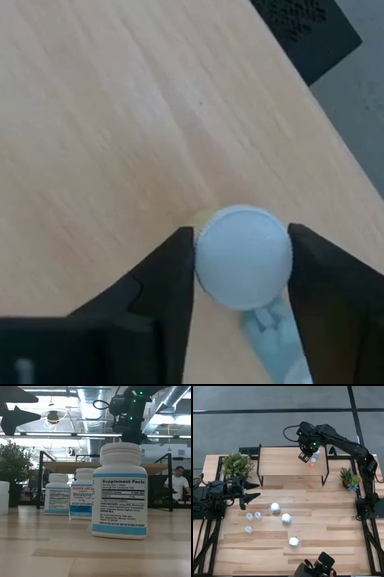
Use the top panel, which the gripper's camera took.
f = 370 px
Figure out the distance from the fingertips to the small white-capped bottle at pixel column 243, row 256.
Answer: 0.7in
